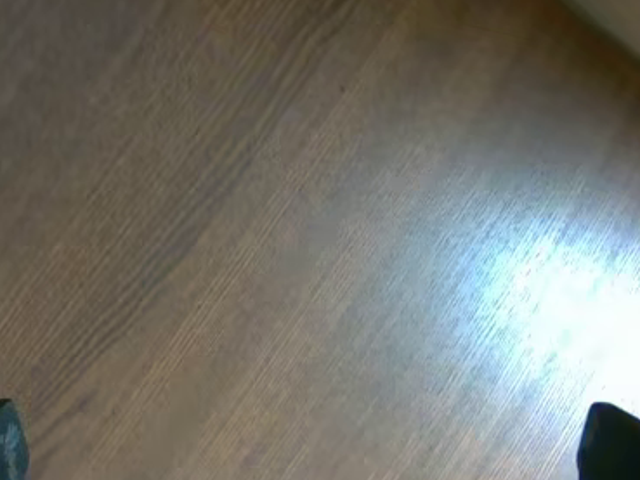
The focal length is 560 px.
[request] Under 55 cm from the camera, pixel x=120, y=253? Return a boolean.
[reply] True
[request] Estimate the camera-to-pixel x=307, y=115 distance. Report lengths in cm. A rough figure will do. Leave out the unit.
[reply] 34
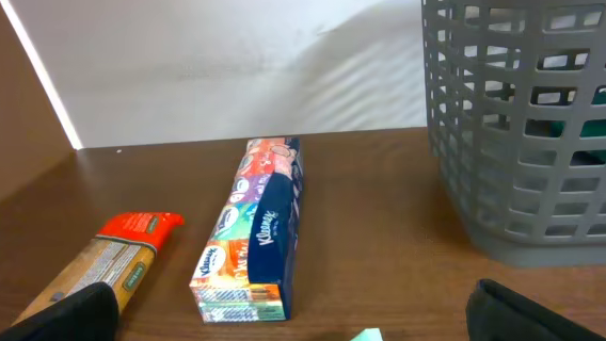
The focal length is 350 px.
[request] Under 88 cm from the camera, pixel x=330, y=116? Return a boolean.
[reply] True
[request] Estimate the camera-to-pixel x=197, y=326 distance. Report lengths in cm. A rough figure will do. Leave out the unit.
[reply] 29
